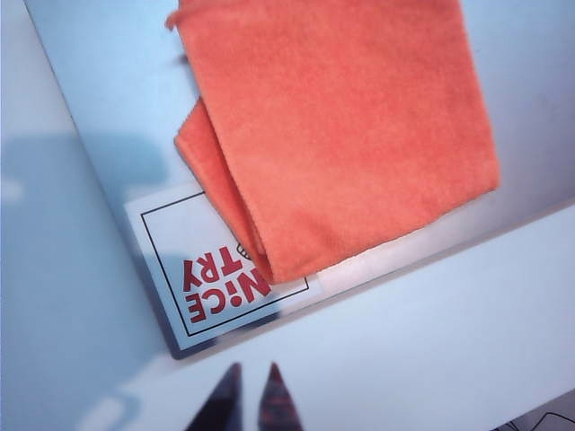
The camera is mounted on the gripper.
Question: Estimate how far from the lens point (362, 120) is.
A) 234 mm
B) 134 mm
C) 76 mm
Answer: A) 234 mm

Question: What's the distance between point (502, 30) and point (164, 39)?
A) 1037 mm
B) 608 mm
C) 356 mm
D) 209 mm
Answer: D) 209 mm

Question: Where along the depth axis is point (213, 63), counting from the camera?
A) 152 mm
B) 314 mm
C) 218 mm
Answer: C) 218 mm

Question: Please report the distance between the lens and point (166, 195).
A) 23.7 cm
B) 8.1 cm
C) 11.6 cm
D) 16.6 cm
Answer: A) 23.7 cm

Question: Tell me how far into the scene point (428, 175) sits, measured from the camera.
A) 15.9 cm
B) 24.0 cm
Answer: B) 24.0 cm

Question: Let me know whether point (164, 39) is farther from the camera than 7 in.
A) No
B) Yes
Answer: B) Yes

